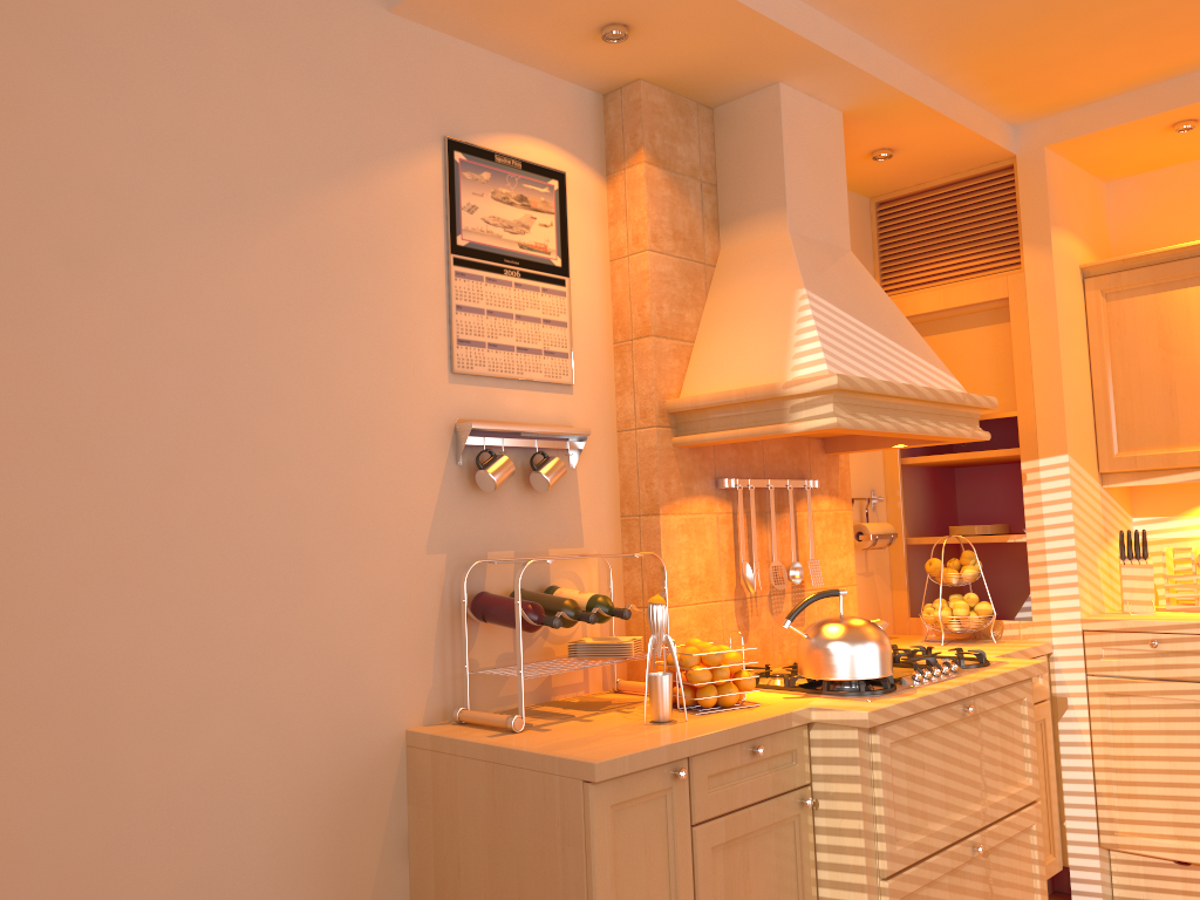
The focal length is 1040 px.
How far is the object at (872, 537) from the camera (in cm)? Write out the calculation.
Edge pixels: (853, 536), (896, 533)
True size ≈ 15.8 cm
Apparent size = sqrt((896 - 853)^2 + (536 - 533)^2) = 43 px
Distance = focal length * true size / apparent size = 1040 * 15.8 / 43 = 382.1 cm
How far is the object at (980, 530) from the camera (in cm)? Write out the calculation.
Edge pixels: (948, 531), (1011, 528)
True size ≈ 23.7 cm
Apparent size = sqrt((1011 - 948)^2 + (531 - 528)^2) = 63 px
Distance = focal length * true size / apparent size = 1040 * 23.7 / 63 = 391.2 cm
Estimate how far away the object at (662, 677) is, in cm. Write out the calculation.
Edge pixels: (661, 594), (660, 722)
True size ≈ 29.2 cm
Apparent size = sqrt((661 - 660)^2 + (722 - 594)^2) = 128 px
Distance = focal length * true size / apparent size = 1040 * 29.2 / 128 = 237.2 cm
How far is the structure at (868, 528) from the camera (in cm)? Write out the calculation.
Edge pixels: (873, 490), (873, 548)
True size ≈ 21.2 cm
Apparent size = 548 - 490 = 58 px
Distance = focal length * true size / apparent size = 1040 * 21.2 / 58 = 380.1 cm
